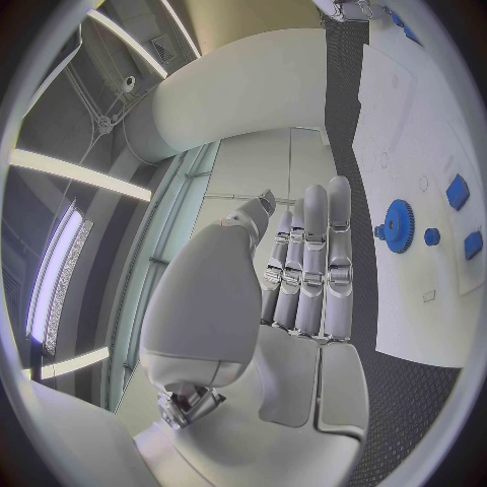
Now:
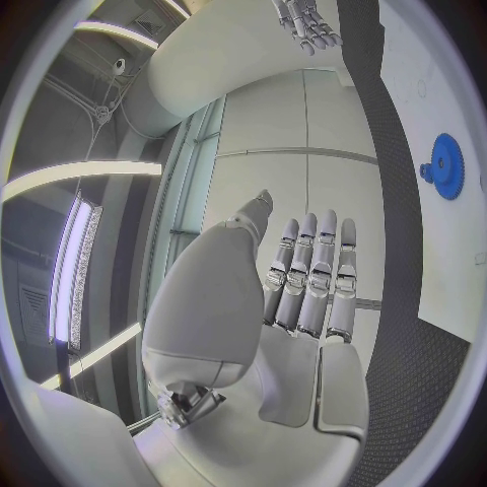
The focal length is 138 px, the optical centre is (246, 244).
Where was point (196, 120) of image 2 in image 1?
[190, 156]
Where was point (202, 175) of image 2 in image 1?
[188, 210]
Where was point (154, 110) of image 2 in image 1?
[153, 136]
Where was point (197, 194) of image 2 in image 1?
[181, 228]
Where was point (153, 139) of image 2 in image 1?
[147, 164]
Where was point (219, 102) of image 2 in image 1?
[213, 145]
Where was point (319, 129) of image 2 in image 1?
[300, 183]
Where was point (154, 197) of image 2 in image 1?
[139, 221]
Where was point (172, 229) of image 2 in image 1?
[152, 257]
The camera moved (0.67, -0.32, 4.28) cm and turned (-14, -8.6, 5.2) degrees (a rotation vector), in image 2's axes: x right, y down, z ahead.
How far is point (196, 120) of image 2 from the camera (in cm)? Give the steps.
Same point in image 1: (190, 156)
Lens distortion: too large to triangulate
Estimated depth ~ 179.5 cm
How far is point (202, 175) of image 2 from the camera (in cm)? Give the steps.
Same point in image 1: (188, 210)
Lens distortion: too large to triangulate
Estimated depth ~ 176.3 cm
